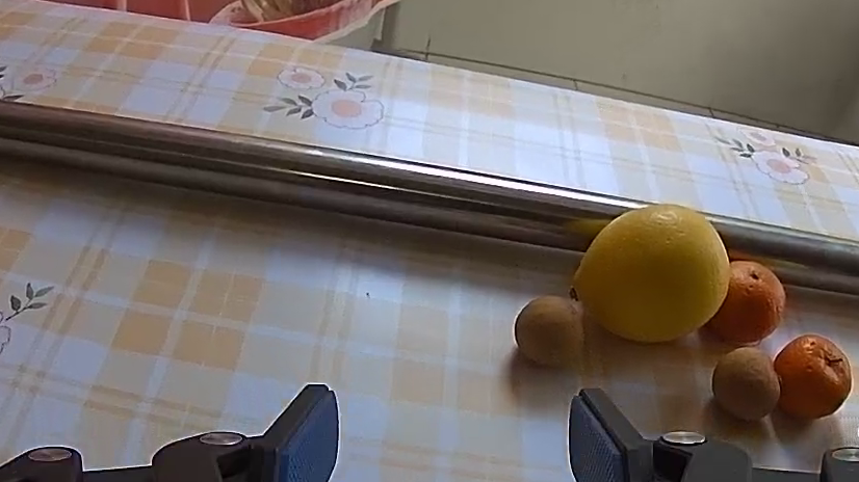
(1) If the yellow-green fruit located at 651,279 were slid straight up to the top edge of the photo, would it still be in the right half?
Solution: yes
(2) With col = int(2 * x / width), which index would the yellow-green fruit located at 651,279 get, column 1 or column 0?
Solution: column 1
